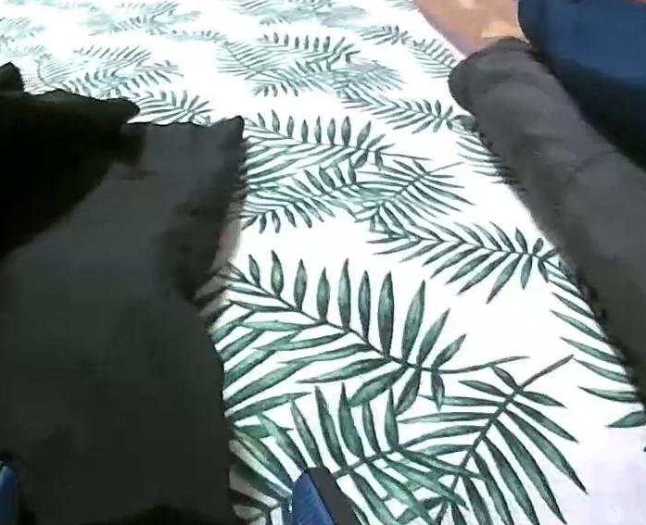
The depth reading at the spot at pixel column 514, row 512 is 18.2 centimetres.
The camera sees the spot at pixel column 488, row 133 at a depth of 38.8 centimetres.
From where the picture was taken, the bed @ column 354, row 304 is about 26.3 centimetres away.
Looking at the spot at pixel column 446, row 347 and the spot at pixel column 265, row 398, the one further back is the spot at pixel column 446, row 347.
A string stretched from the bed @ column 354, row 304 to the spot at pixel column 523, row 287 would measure 8.8 centimetres.
